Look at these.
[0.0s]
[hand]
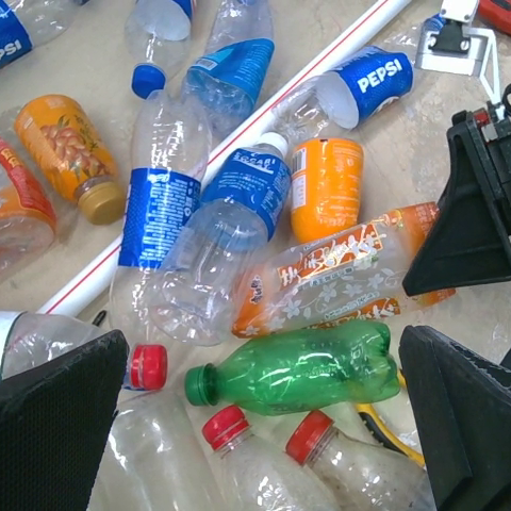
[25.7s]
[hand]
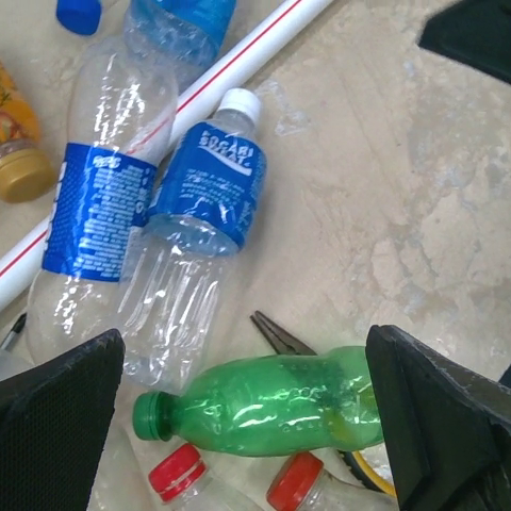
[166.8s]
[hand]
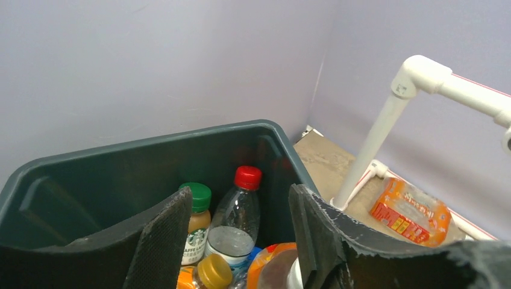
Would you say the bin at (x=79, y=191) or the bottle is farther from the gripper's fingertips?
bin
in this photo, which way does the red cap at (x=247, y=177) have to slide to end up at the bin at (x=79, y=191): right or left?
left
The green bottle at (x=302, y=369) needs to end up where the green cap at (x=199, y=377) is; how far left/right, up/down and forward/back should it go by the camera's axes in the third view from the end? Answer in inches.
left 3.1, down 0.4, forward 0.8
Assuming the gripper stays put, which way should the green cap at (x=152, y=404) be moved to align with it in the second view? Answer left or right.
right
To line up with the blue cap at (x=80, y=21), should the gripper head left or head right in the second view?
left
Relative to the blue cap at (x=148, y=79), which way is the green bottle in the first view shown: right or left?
right
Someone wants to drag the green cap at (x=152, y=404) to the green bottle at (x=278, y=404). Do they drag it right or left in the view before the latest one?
right
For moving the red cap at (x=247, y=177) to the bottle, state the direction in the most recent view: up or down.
down
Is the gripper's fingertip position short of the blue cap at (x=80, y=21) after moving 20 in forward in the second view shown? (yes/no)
no
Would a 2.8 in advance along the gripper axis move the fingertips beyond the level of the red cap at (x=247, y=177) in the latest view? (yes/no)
no
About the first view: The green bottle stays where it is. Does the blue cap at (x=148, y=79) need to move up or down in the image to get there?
down
